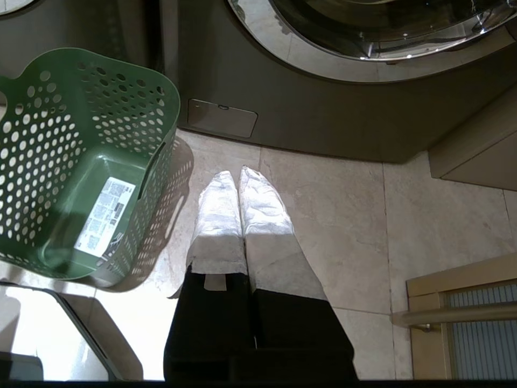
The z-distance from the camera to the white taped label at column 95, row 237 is 81.5 centimeters.
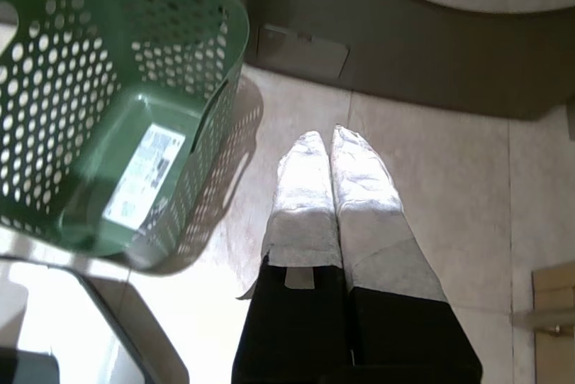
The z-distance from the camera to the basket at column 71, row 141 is 77.5 centimeters.
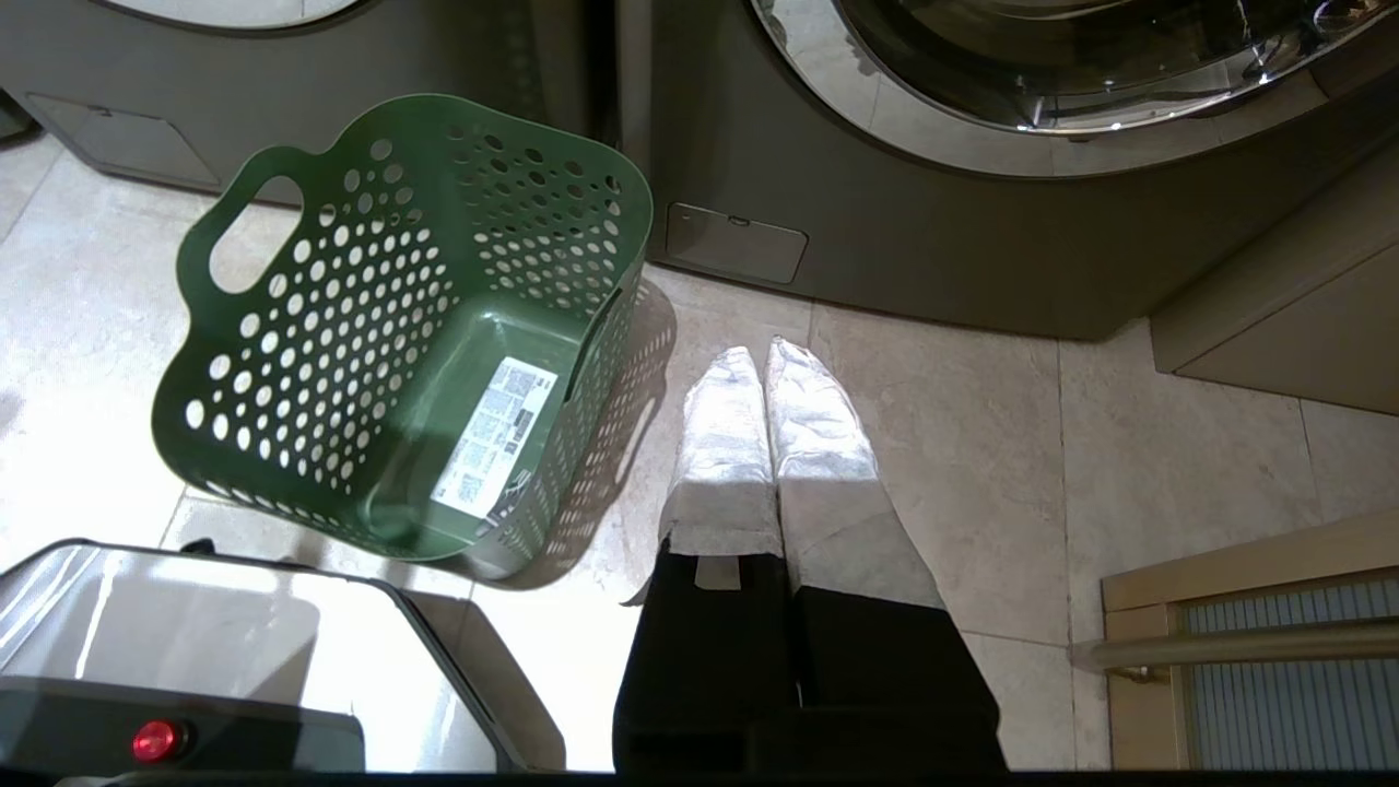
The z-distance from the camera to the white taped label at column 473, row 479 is 81.8 centimeters.
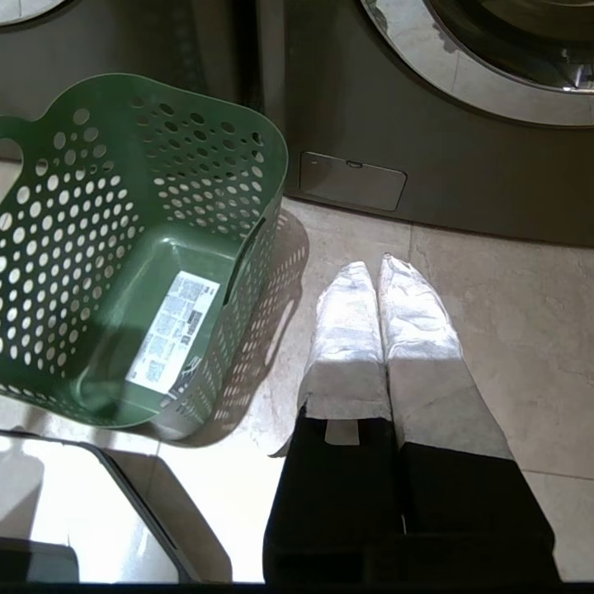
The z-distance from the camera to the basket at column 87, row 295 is 77.5 centimeters.
